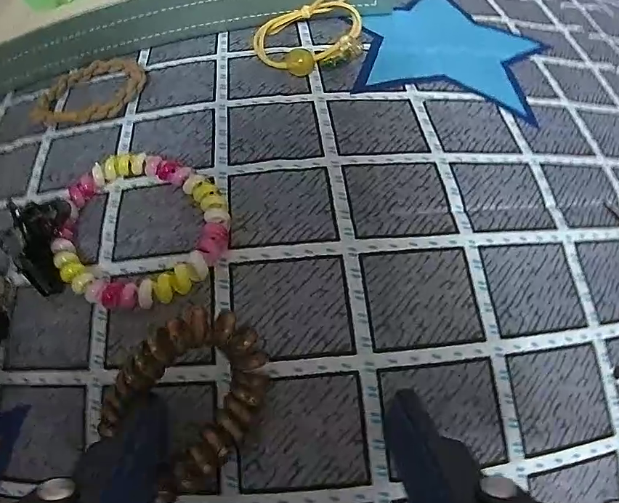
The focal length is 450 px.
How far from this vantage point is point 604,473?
0.109 metres

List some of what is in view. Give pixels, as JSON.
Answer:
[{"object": "brown coil hair tie", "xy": [243, 352]}]

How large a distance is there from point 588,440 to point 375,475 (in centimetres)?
7.3

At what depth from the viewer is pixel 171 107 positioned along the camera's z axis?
0.189 m

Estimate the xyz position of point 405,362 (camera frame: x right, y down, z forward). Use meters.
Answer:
(0.030, 0.033, 0.131)

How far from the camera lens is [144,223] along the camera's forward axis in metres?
0.156

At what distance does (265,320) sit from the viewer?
5.42 inches

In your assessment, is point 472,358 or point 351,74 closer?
point 472,358

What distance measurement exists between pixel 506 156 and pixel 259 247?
0.110 metres

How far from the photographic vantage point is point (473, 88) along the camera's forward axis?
19.6cm

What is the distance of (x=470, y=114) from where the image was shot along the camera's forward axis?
0.186 metres

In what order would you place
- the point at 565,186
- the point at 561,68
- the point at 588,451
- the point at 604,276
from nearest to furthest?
the point at 588,451 < the point at 604,276 < the point at 565,186 < the point at 561,68

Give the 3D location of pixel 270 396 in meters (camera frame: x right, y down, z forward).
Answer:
(-0.011, 0.042, 0.126)

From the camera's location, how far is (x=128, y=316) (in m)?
0.138

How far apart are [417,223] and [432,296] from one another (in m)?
0.028

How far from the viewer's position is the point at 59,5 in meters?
0.253

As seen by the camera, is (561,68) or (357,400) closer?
(357,400)

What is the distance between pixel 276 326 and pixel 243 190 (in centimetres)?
5.5
